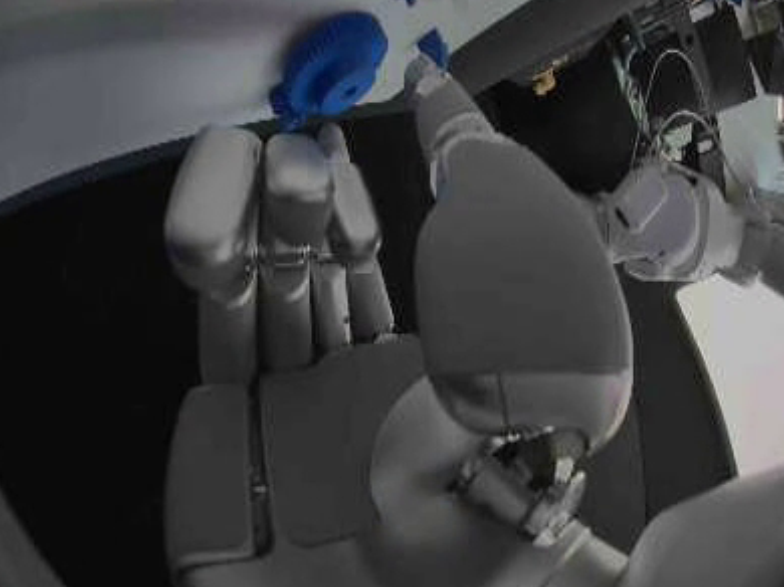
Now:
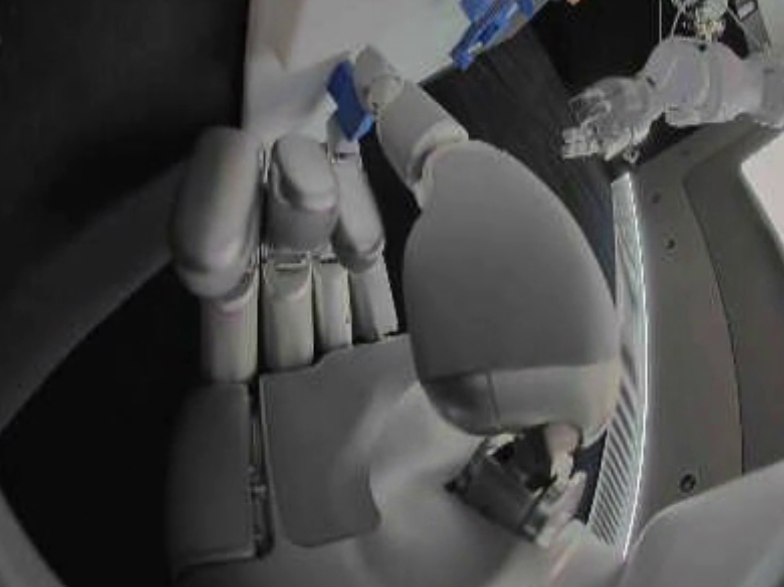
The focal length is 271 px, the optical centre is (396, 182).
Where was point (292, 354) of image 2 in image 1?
moved
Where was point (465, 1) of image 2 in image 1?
moved
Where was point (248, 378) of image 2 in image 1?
on the gripper
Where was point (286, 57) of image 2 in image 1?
moved
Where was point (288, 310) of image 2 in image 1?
moved
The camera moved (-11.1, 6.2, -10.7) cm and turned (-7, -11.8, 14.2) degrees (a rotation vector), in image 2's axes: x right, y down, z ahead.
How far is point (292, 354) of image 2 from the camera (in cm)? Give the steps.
Match in image 1: it moved, so can't triangulate
Depth: about 8.7 cm
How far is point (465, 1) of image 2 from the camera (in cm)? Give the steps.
Match in image 1: it moved, so can't triangulate
Depth: about 9.9 cm
